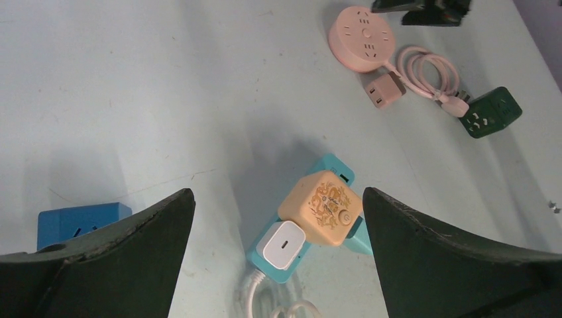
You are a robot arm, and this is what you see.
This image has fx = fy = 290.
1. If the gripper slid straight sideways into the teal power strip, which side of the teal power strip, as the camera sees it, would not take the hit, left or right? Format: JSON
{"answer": "right"}
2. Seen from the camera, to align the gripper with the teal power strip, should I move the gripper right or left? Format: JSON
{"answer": "right"}
